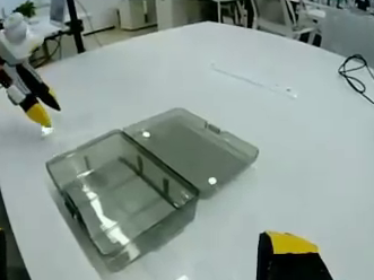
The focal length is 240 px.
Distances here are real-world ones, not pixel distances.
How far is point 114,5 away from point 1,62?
5.142 metres

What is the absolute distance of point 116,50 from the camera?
0.807 metres

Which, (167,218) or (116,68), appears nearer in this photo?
(167,218)

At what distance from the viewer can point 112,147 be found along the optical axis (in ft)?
1.058

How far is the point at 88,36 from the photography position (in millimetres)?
4255

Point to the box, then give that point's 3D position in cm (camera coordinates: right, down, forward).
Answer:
(142, 174), at (-5.7, 4.6, 30.9)

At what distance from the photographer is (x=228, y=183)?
0.308 m

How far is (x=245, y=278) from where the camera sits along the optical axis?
0.205 meters

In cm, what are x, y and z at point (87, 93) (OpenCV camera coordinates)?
(-23.3, -11.2, 52.3)

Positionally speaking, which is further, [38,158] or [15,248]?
[38,158]

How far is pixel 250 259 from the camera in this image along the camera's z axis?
0.728 ft

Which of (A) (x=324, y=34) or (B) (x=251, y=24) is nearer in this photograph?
(A) (x=324, y=34)

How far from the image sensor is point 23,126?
0.406 m

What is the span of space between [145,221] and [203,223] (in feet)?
0.217

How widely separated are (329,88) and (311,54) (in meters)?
0.320

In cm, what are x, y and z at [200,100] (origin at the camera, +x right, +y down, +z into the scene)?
(2.9, -8.2, 49.0)

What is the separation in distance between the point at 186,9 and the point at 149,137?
158.40 inches

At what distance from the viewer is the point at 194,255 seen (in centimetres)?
22.6
